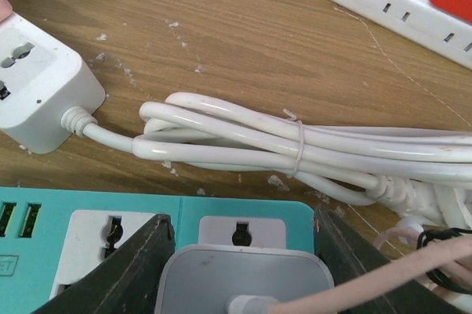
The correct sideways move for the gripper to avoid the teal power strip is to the right.
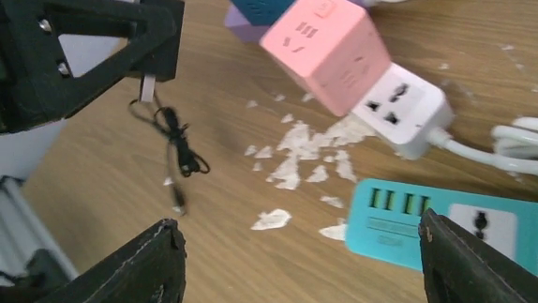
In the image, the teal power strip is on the right.
